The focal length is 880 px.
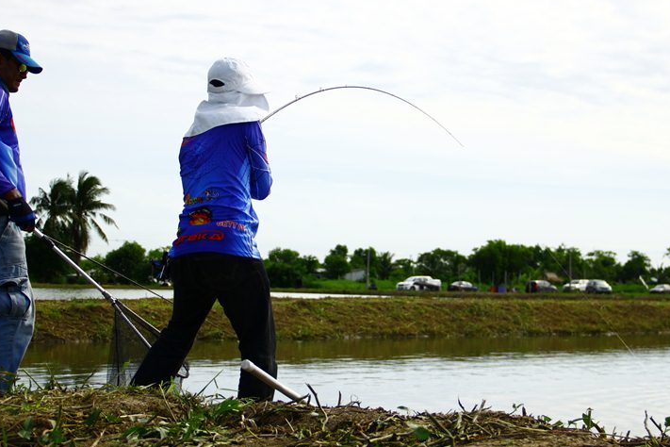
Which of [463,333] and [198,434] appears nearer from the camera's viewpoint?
[198,434]

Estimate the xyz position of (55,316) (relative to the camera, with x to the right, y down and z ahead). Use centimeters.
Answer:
(-418, 139, 1333)

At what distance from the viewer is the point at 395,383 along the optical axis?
8.41 metres

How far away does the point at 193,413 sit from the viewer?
328 cm

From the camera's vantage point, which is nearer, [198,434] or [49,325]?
[198,434]

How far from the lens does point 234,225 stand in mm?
4666

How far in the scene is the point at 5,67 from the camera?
490 centimetres

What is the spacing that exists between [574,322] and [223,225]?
57.2 feet

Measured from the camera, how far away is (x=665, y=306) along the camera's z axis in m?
25.6

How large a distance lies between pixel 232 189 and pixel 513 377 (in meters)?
5.63

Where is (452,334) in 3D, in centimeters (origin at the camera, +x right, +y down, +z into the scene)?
(237, 223, 1766)

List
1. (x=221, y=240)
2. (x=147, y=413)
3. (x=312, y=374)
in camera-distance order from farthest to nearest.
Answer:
(x=312, y=374)
(x=221, y=240)
(x=147, y=413)

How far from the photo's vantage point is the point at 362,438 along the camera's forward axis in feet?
9.54

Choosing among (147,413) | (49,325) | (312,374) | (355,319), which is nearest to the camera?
(147,413)

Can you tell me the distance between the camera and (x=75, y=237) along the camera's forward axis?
56.9 meters

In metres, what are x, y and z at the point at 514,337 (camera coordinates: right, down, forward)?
(3.77, 2.38, 18.35)

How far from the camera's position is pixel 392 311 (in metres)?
18.1

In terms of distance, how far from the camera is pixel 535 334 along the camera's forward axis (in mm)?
19246

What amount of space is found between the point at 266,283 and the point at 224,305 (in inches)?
9.7

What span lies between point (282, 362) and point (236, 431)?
725 cm

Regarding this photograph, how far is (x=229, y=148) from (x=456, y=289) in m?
65.9

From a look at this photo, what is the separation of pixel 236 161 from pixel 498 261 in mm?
73357

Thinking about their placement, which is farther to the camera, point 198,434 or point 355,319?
point 355,319
